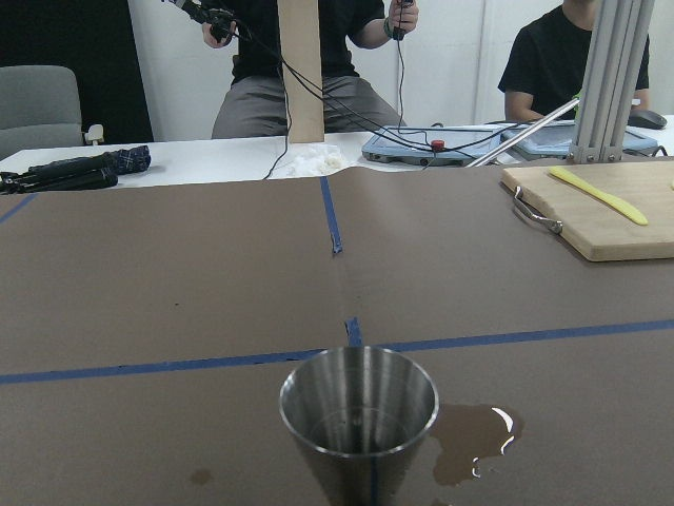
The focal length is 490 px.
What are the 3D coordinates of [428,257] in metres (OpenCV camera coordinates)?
(0.088, 0.002, 0.476)

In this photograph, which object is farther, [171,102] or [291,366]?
[171,102]

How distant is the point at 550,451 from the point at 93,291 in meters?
0.386

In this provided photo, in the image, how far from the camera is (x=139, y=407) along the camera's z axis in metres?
0.311

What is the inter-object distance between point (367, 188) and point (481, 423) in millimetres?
413

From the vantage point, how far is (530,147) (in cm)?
107.4

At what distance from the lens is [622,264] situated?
452 millimetres

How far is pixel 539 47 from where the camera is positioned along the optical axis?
1.676 meters

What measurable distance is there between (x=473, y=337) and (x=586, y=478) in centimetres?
12.5

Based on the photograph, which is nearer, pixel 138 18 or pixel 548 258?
pixel 548 258

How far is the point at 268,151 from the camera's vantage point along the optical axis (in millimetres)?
1230

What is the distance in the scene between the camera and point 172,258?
19.41 inches

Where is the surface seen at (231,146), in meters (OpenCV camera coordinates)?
(-0.279, -0.288, 1.284)

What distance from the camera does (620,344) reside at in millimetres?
349

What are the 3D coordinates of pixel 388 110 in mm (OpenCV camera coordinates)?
(157, -453, 1524)

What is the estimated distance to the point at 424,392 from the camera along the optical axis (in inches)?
6.15

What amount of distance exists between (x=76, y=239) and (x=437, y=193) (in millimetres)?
432

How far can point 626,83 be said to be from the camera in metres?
0.653

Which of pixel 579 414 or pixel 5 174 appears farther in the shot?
pixel 5 174

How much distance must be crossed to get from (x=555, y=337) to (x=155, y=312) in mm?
316

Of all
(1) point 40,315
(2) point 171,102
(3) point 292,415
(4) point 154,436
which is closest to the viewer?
(3) point 292,415

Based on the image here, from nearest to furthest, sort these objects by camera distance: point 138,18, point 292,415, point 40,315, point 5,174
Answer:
point 292,415
point 40,315
point 5,174
point 138,18

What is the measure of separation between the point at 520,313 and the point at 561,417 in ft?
0.361
